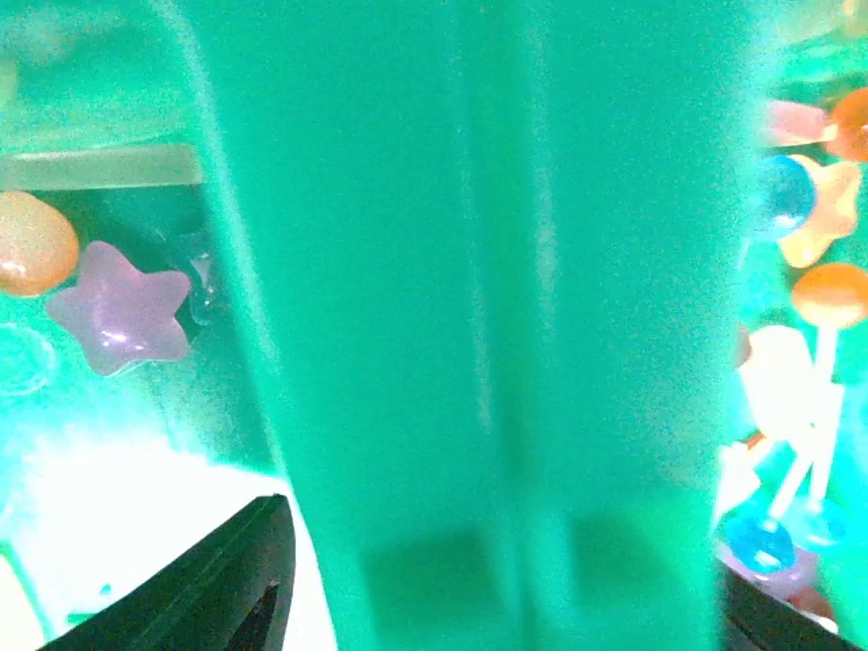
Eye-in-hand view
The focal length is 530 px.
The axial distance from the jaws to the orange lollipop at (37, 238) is 1.3 cm.
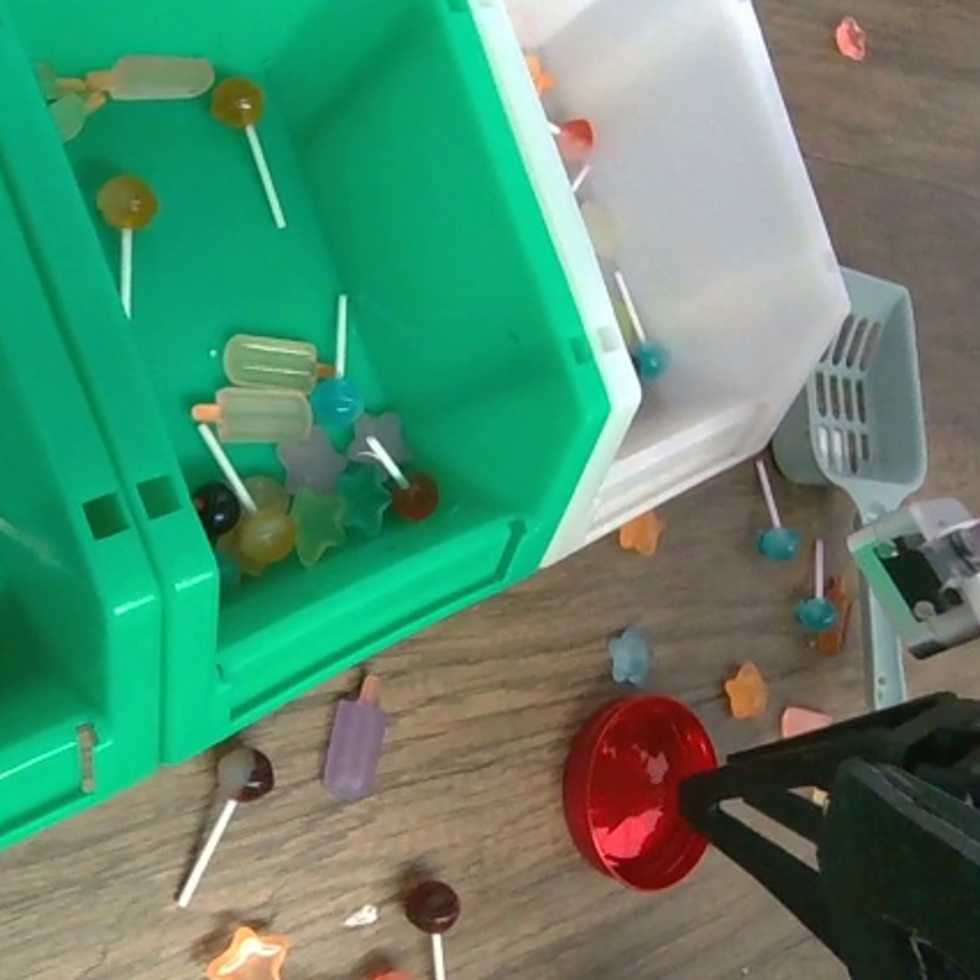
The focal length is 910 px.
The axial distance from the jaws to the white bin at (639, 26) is 27.0 cm.
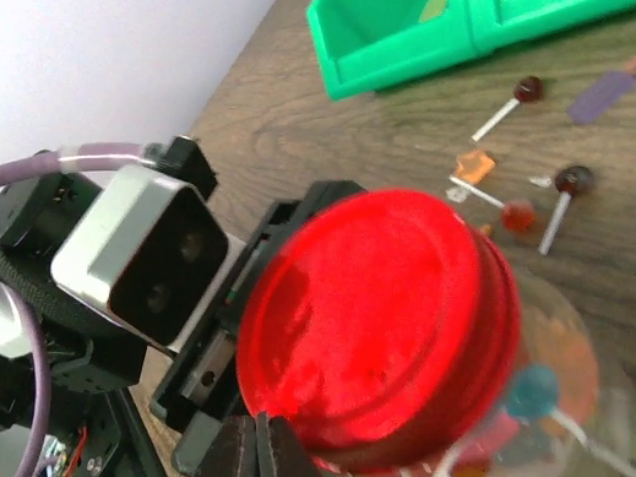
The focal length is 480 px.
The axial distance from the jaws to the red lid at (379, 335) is 0.9 cm.
